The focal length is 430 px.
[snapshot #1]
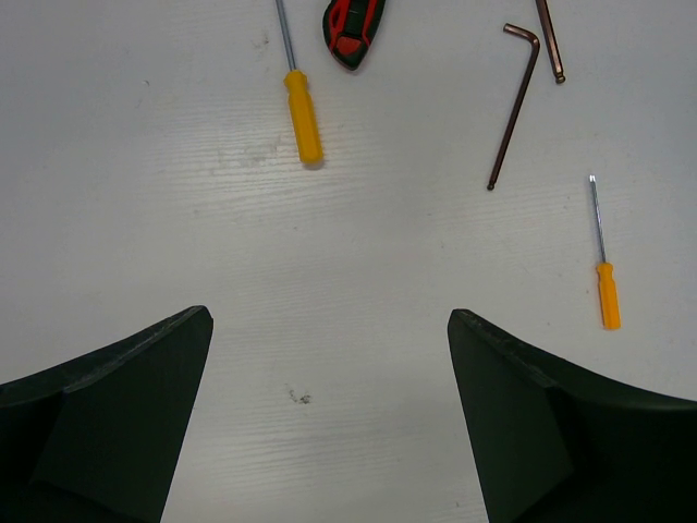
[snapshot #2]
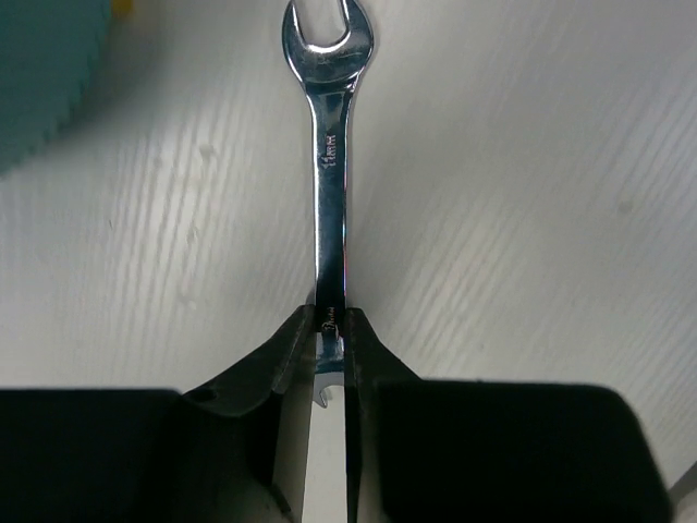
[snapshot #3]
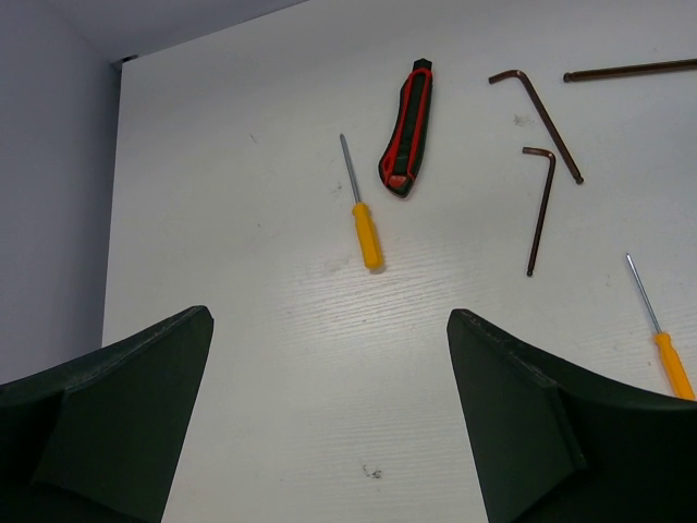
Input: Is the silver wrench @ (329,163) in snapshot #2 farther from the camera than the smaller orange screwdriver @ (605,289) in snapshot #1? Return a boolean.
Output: False
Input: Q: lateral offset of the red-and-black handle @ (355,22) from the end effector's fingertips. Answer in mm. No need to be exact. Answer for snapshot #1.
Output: 12 to the right
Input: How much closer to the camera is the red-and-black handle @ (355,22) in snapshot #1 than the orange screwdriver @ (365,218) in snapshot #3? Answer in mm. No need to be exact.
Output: 107
